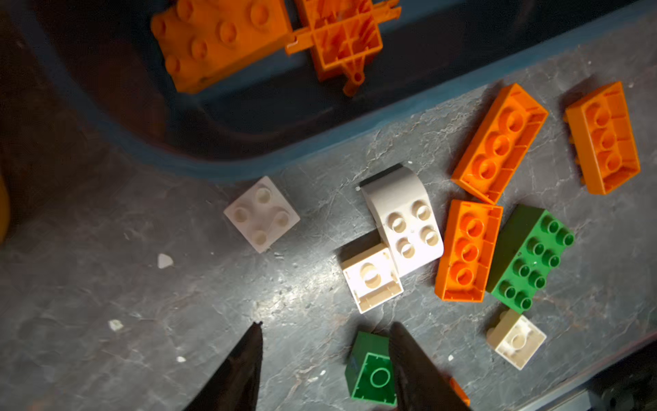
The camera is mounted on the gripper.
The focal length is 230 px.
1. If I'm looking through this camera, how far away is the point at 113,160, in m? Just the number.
0.127
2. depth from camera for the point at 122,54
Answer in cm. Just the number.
9.4
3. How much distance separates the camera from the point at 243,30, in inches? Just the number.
4.0
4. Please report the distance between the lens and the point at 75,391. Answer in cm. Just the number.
14.3
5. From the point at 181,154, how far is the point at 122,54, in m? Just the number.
0.061
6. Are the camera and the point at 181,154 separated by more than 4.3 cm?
Yes.
